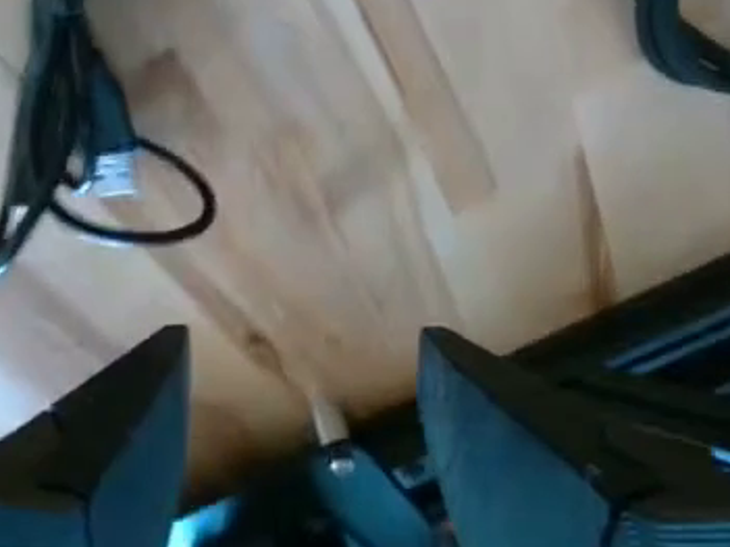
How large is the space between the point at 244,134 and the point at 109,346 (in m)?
0.093

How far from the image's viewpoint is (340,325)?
24.9 cm

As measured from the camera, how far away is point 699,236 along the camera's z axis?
270 mm

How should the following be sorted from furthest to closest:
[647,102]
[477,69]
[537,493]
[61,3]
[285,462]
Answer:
1. [285,462]
2. [647,102]
3. [477,69]
4. [61,3]
5. [537,493]

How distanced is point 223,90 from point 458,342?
4.24 inches

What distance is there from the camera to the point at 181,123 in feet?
0.587

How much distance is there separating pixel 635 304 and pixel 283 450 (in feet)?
0.504

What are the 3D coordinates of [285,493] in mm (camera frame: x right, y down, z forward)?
(-33, 91, 278)

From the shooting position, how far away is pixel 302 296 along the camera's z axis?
0.768 ft

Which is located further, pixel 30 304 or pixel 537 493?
pixel 30 304

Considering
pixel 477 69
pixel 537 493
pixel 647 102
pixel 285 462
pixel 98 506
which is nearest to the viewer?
pixel 98 506

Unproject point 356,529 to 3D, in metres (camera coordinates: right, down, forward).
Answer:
(-0.005, 0.111, 0.298)

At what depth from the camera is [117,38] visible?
0.159 meters

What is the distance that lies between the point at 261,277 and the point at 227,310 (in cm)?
1.8

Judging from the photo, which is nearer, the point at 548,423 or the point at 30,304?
the point at 548,423

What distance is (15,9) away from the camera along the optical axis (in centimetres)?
14.7

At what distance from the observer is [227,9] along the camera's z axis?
16.3cm

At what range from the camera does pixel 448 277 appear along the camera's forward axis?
24.8 cm

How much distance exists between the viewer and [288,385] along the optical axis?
263 mm

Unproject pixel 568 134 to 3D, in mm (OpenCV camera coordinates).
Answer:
(62, -43, 220)

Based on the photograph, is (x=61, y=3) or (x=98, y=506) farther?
(x=61, y=3)

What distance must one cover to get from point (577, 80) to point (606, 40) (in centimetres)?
1.3

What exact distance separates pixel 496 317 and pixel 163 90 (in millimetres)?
156
